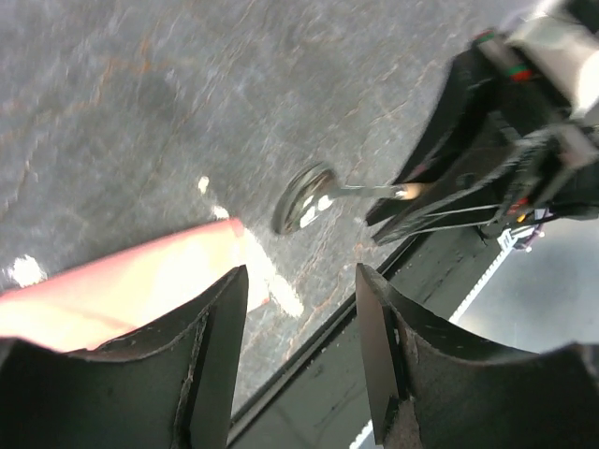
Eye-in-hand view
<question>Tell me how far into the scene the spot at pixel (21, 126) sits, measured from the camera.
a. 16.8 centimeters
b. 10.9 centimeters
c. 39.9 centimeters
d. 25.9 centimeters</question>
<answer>d</answer>
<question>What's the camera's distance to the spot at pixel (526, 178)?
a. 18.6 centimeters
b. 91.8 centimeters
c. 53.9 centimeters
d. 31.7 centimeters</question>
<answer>a</answer>
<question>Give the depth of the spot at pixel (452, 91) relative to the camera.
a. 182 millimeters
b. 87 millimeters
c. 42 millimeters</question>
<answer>a</answer>
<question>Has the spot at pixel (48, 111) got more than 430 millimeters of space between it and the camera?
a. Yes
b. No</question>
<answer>b</answer>
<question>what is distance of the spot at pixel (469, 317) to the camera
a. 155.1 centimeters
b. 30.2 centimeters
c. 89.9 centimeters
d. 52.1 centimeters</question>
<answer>d</answer>
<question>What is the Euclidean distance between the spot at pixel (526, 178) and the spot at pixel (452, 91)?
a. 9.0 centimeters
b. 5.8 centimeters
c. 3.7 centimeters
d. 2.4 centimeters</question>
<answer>b</answer>
